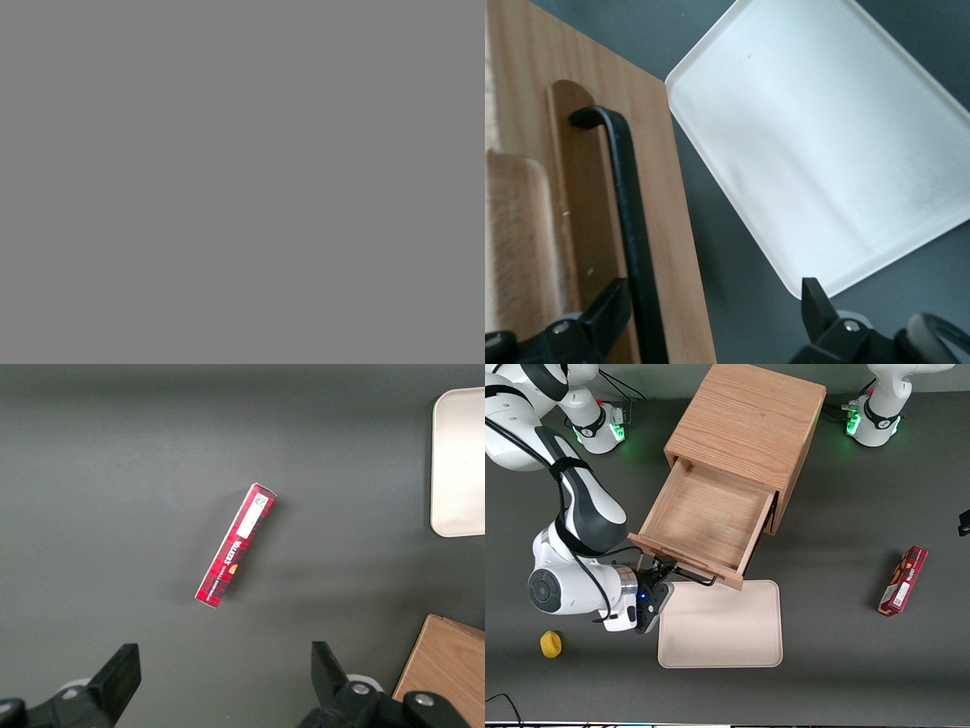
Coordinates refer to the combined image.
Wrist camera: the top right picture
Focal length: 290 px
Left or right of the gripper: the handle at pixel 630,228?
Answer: The handle at pixel 630,228? left.
